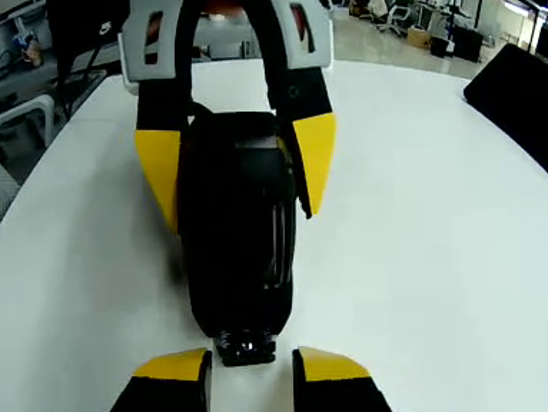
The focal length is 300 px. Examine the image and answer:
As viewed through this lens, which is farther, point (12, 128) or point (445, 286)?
point (12, 128)

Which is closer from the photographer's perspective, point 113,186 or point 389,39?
point 113,186

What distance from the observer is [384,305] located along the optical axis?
0.151 metres

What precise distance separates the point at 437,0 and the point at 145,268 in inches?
229.38

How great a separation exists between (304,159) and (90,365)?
0.143 metres

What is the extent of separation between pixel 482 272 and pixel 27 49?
4.193 ft

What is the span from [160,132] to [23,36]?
112.7 centimetres

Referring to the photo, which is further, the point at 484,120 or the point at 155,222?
the point at 484,120

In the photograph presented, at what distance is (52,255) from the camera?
0.160m

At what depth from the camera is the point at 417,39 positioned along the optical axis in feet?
11.913

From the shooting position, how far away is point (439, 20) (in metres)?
3.568

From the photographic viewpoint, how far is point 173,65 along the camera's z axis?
0.113 meters

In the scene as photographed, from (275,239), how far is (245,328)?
42 millimetres

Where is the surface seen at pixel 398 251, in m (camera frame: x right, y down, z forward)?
(0.078, 0.028, 0.177)

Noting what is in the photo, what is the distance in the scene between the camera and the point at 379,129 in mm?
285

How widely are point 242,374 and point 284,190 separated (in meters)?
0.085

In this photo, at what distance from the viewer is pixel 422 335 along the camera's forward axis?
137 mm

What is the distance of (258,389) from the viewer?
0.385 feet

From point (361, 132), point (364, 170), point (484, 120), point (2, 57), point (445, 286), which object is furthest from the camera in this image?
point (2, 57)

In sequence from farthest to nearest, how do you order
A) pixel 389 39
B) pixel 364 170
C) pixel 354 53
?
pixel 389 39
pixel 354 53
pixel 364 170

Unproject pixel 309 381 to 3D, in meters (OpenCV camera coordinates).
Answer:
(0.012, 0.053, 0.081)

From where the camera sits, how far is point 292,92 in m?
0.126

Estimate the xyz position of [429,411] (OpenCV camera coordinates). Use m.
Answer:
(0.078, 0.096, 0.107)
